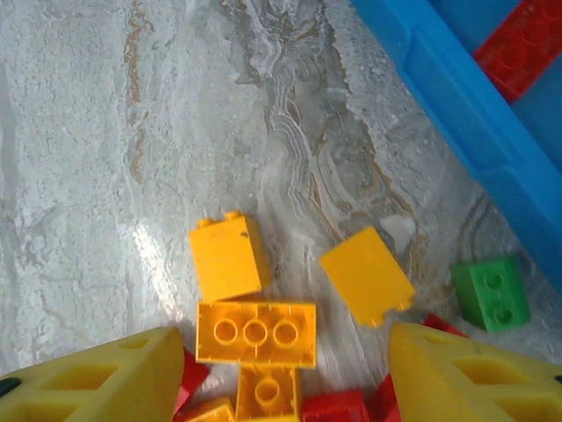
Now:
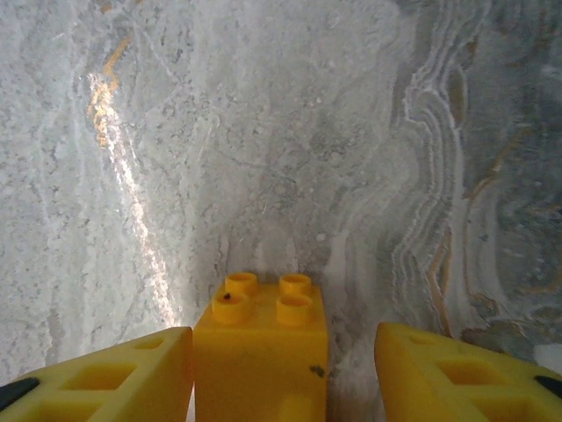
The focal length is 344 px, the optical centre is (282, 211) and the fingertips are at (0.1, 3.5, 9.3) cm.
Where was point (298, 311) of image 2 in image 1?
[232, 214]
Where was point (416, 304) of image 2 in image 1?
[309, 215]
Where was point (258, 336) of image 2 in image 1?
[215, 226]
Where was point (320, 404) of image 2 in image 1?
[250, 250]
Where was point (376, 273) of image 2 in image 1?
[283, 206]
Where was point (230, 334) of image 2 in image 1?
[205, 229]
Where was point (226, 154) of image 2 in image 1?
[196, 169]
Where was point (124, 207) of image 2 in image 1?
[154, 208]
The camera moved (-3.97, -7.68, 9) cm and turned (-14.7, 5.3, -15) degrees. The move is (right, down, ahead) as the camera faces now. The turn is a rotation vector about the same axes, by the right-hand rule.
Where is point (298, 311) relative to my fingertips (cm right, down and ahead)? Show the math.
Match in image 1: (232, 214)
Lens distortion: small
With the camera's turn undone = (232, 214) rotated by (14.7, -5.3, 15) degrees = (210, 106)
Shift in y = 106 - 311 = -205 px
Pixels from centre = 106 - 211 = -105 px
Depth = (focal length * move down - pixels from centre * move ahead) / shift = (344 * (-7.68) - (-105) * 9) / (-205) = (-2641.92 - (-945)) / (-205) = -1696.92 / (-205) = 8.3 cm
Right of the camera = (x - centre x) * depth / focal length = (298 - 282) * 8.3 / 344 = 0.4 cm
Down from the camera = (y - centre y) * depth / focal length = (311 - 211) * 8.3 / 344 = 2.4 cm
Offset = (right, down, depth) - fingertips = (0.4, 2.4, 8.3) - (0.1, 3.5, 9.3) = (0.3, -1.1, -1.0) cm
Between the fingers? maybe
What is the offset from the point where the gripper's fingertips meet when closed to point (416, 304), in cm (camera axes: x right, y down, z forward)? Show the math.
Match in image 1: (309, 215)
Lens distortion: small
With the camera's turn undone = (309, 215) rotated by (14.7, -5.3, 15) degrees = (287, 129)
Shift in y = 129 - 304 = -175 px
Pixels from centre = 129 - 211 = -82 px
Depth = (focal length * move down - pixels from centre * move ahead) / shift = (344 * (-7.68) - (-82) * 9) / (-175) = (-2641.92 - (-738)) / (-175) = -1903.92 / (-175) = 10.9 cm
Right of the camera = (x - centre x) * depth / focal length = (416 - 282) * 10.9 / 344 = 4.2 cm
Down from the camera = (y - centre y) * depth / focal length = (304 - 211) * 10.9 / 344 = 2.9 cm
Offset = (right, down, depth) - fingertips = (4.2, 2.9, 10.9) - (0.1, 3.5, 9.3) = (4.1, -0.6, 1.6) cm
Between the fingers? no
